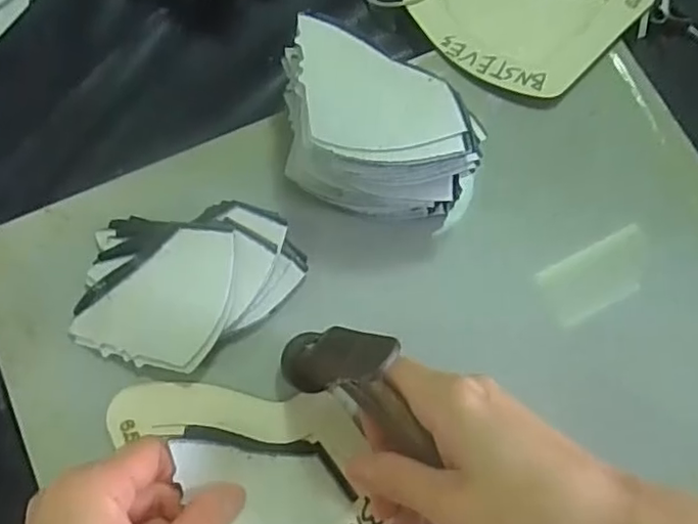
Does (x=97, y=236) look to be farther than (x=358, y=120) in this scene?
Yes

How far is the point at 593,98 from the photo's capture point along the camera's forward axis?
0.388m

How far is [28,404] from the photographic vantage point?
0.326 m

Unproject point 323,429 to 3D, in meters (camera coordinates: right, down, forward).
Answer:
(-0.013, 0.085, 0.329)

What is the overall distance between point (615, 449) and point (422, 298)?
12.6 cm

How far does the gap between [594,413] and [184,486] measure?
8.41 inches

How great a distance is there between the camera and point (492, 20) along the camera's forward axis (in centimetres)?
40.6

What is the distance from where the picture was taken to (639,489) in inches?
10.51

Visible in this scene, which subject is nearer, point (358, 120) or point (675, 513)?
point (675, 513)

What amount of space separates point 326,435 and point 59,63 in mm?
283

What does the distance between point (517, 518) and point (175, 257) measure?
200mm

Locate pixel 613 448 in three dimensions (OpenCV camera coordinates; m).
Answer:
(0.137, 0.097, 0.343)

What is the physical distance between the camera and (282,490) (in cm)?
31.8

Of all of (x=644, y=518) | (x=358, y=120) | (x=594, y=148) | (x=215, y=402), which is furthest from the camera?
(x=594, y=148)

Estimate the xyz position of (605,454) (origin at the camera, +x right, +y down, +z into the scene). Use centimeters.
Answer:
(13.2, 9.9, 34.1)

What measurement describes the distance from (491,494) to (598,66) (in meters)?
0.268

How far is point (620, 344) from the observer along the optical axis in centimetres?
36.2

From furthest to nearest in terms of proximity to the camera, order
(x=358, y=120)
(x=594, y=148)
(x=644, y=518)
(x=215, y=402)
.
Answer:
(x=594, y=148)
(x=215, y=402)
(x=358, y=120)
(x=644, y=518)

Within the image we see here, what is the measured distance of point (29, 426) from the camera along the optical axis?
12.74 inches

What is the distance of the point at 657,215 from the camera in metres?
0.380

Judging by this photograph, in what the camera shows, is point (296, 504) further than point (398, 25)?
No

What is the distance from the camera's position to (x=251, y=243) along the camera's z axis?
1.112 ft

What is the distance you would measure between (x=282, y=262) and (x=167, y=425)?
10.2cm
